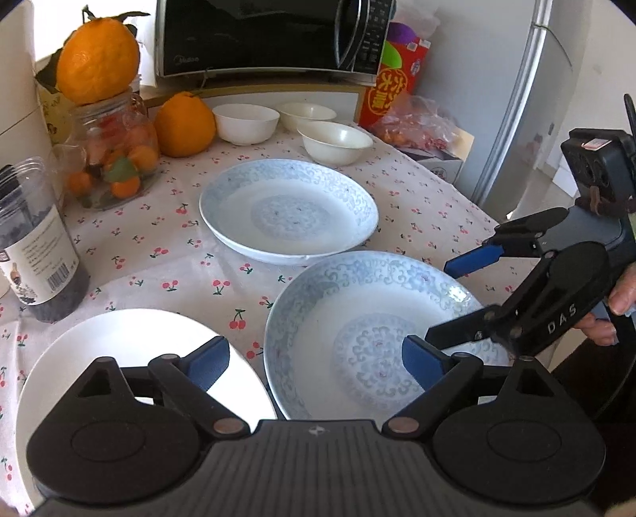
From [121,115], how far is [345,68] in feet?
1.40

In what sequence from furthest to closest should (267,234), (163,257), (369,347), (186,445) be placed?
(267,234), (163,257), (369,347), (186,445)

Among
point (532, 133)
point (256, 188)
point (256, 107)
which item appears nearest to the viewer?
point (256, 188)

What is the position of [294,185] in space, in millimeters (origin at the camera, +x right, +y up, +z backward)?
(-25, 101, -343)

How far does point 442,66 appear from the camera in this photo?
28.41 inches

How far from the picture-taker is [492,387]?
0.08 m

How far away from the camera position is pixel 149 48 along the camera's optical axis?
29.6 centimetres

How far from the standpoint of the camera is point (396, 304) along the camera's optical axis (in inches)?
9.27

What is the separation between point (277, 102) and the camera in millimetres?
513

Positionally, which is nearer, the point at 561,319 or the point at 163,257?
the point at 561,319

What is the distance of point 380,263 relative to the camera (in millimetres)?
242

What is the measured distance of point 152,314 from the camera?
167 millimetres

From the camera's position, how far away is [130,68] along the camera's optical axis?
0.656 feet

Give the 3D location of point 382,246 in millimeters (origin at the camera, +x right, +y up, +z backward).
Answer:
(68, 24, -298)

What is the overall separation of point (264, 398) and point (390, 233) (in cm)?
23.2

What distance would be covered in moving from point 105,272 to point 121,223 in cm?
7.1

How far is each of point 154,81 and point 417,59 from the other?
741 millimetres

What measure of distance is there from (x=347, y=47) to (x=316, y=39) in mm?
69

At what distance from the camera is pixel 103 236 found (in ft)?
0.81

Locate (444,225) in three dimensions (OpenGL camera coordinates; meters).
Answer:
(0.166, 0.057, -0.351)

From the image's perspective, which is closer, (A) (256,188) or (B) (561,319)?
(B) (561,319)

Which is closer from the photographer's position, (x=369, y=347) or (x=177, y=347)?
(x=177, y=347)

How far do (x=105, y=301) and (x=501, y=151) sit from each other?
3.180 ft
